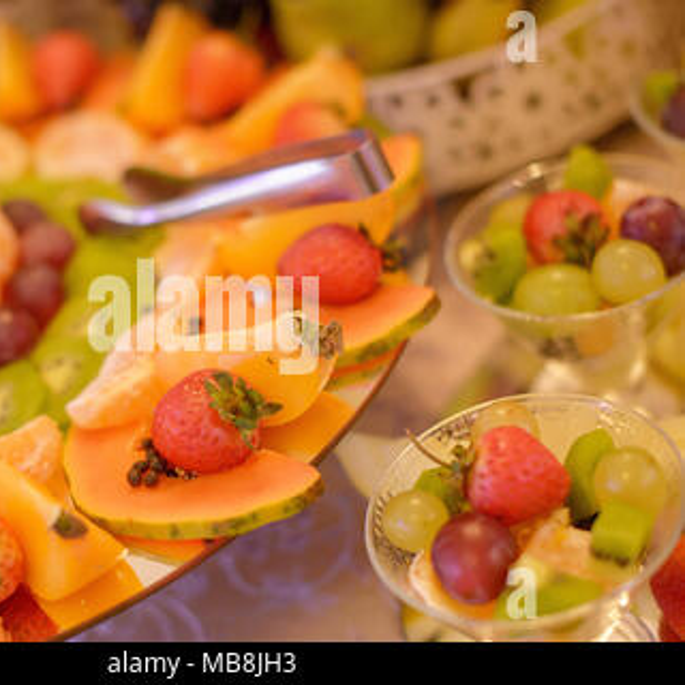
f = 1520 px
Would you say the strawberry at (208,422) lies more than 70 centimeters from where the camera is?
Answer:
nope
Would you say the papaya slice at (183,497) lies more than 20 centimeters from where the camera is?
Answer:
yep
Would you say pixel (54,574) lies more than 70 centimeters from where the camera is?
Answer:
nope
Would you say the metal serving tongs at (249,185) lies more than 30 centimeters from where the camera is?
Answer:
yep
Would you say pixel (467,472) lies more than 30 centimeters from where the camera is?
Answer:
yep
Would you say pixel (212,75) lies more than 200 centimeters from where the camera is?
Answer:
nope
